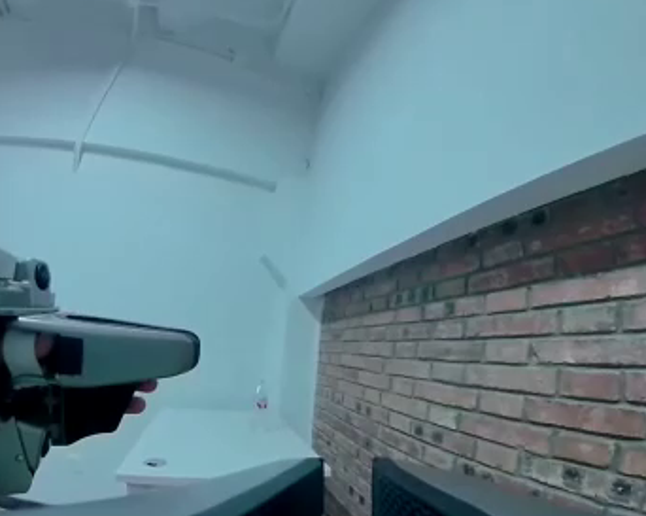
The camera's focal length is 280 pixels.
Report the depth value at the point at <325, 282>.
Estimated at 123 cm.
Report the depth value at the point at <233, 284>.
Estimated at 154 cm.
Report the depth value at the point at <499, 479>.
Estimated at 40 cm.
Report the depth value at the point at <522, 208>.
Estimated at 50 cm.
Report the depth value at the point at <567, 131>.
Estimated at 37 cm.
